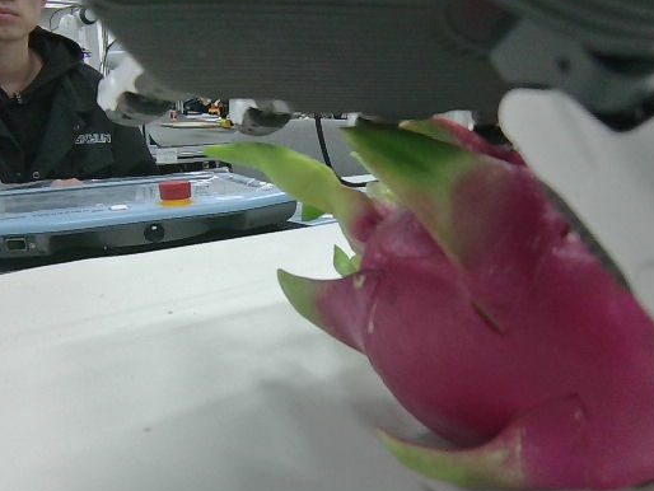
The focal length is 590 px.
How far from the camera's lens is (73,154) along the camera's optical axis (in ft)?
3.865

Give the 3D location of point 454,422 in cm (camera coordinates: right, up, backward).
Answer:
(3.5, -4.9, -16.3)

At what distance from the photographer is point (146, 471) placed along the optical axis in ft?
0.612

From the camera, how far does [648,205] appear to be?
0.271 feet

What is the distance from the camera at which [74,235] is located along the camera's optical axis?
482mm

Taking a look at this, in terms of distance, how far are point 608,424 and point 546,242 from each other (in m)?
0.045

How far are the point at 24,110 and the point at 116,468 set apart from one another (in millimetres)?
1123

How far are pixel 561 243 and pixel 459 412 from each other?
54 mm

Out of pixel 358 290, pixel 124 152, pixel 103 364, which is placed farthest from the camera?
pixel 124 152

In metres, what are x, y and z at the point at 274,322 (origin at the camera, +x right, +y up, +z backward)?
(-0.028, -0.040, -0.306)

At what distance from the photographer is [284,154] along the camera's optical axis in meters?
0.212

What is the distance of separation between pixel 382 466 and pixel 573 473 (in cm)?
6.4

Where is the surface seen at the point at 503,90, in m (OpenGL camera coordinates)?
(0.028, 0.025, -0.095)

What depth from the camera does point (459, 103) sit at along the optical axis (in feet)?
0.323

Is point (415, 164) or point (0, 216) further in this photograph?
point (0, 216)

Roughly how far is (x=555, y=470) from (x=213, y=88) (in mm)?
121

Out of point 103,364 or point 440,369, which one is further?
point 103,364

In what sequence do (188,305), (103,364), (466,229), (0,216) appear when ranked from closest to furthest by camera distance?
(466,229) < (103,364) < (188,305) < (0,216)

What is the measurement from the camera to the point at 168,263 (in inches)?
16.01

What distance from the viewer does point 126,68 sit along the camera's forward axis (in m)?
0.153

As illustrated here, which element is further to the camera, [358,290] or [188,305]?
[188,305]

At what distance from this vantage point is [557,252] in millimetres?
133

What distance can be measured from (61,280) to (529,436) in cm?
31.6
